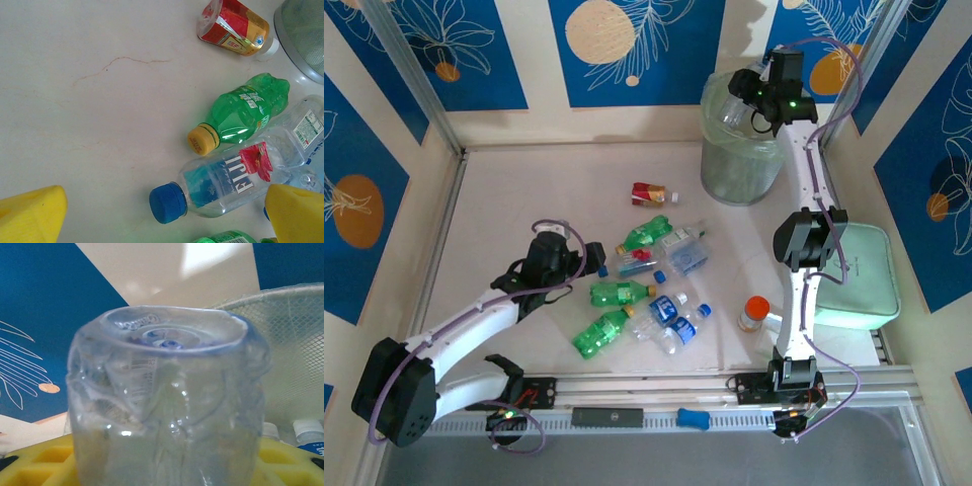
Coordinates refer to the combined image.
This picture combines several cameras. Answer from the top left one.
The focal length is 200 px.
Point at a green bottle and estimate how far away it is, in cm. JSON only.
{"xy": [243, 111], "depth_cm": 21.5}
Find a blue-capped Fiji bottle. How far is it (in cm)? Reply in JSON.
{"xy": [222, 185], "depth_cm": 17.6}
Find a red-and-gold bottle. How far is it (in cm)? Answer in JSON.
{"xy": [235, 28], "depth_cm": 27.3}
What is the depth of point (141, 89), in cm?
23.5
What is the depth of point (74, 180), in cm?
17.7
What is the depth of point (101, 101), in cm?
21.0
